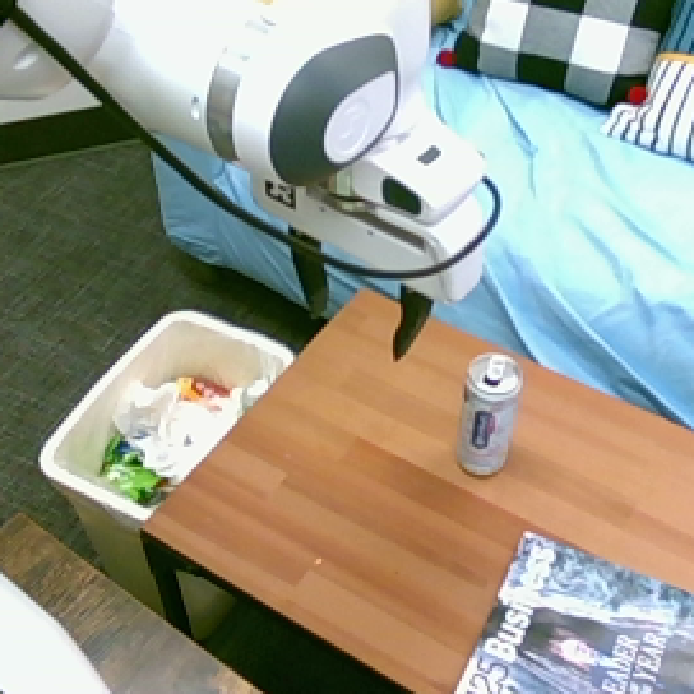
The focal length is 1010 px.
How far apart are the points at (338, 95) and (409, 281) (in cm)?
22.4
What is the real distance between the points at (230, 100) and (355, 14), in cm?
8.8
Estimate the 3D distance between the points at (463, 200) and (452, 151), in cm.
3.5
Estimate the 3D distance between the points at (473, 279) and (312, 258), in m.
0.151
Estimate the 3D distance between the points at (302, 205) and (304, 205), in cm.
0.3
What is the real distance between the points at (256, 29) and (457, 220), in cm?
19.8
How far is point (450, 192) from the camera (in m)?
0.670
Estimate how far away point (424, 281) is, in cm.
73.5
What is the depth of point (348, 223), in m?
0.752
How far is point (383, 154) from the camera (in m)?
0.673
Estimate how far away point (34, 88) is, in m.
0.382
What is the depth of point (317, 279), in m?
0.835
